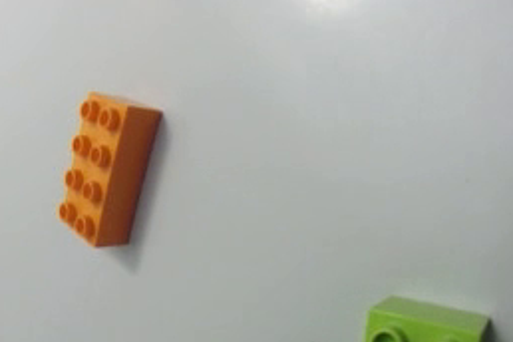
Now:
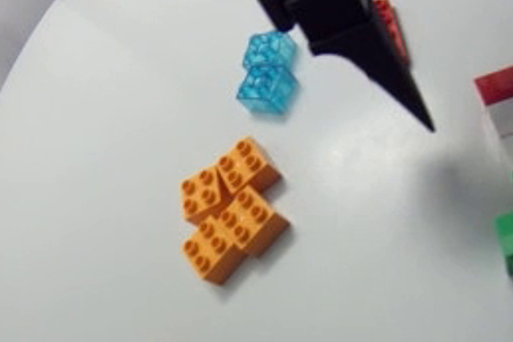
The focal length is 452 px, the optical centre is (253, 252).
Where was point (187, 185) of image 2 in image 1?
out of view
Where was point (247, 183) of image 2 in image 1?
out of view
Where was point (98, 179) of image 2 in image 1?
out of view
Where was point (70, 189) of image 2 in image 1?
out of view
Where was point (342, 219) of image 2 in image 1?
out of view
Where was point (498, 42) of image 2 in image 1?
out of view
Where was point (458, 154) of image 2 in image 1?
out of view
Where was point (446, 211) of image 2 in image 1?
out of view
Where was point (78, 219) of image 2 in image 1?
[4, 27]
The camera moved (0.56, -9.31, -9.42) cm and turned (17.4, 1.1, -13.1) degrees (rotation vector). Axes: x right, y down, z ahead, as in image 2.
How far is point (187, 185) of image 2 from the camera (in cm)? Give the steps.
Match in image 1: out of view, so can't triangulate
Estimated depth ≈ 31.4 cm
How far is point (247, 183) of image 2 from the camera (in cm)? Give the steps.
Match in image 1: out of view, so can't triangulate
Estimated depth ≈ 28.7 cm
